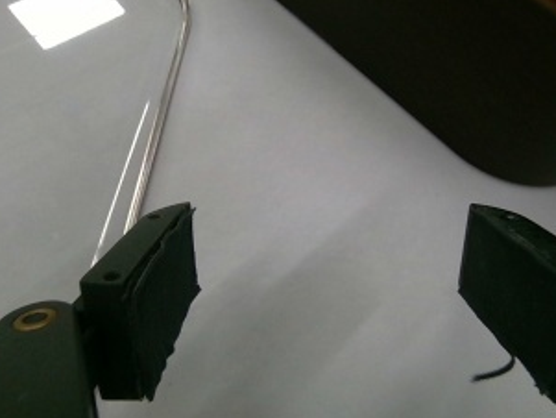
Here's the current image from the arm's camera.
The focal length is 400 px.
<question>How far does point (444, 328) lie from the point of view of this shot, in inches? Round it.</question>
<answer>Depth: 5 inches.</answer>
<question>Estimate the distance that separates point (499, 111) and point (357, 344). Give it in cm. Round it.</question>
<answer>Around 9 centimeters, point to point.</answer>
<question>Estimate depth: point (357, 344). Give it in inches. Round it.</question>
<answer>5 inches.</answer>
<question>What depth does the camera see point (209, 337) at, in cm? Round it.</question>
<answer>Roughly 12 centimeters.</answer>
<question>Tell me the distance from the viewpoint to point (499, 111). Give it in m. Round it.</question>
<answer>Close to 0.12 meters.</answer>
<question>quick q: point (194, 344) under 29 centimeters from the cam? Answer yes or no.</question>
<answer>Yes</answer>
